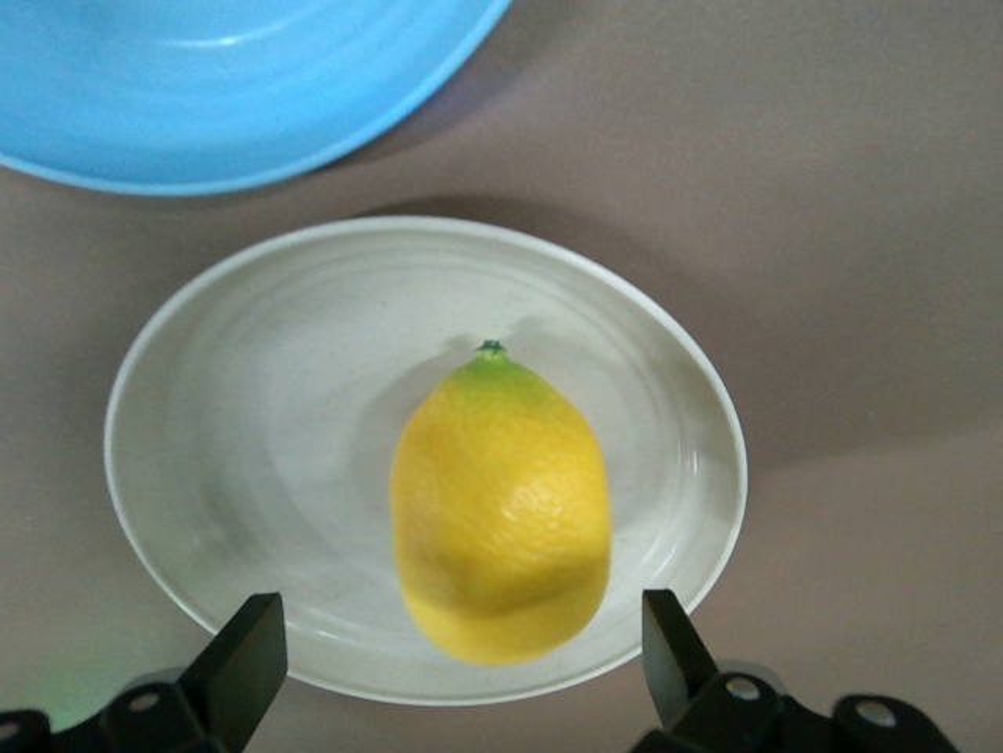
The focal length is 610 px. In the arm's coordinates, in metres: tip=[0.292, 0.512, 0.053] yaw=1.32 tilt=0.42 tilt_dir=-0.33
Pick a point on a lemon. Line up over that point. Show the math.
Lemon: at (499, 501)
Going straight down, the gripper lands at: (466, 594)
Offset right in the picture ≈ 0.008 m
Offset up in the picture ≈ 0.025 m
Picture right, in the arm's axes = (cos(yaw), sin(yaw)) = (cos(1.32), sin(1.32)) = (0.248, 0.969)
Picture up, in the arm's axes = (-sin(yaw), cos(yaw)) = (-0.969, 0.248)
Move = offset right × picture right + offset up × picture up = 0.008 × (0.248, 0.969) + 0.025 × (-0.969, 0.248) = (-0.022, 0.014) m
Target = tip + move = (0.292, 0.512) + (-0.022, 0.014) = (0.270, 0.526) m
Distance to move = √((-0.022)² + 0.014²) = 0.026 m
Lined up to begin with (within 0.02 m)? 0.026 ≥ 0.02, so no
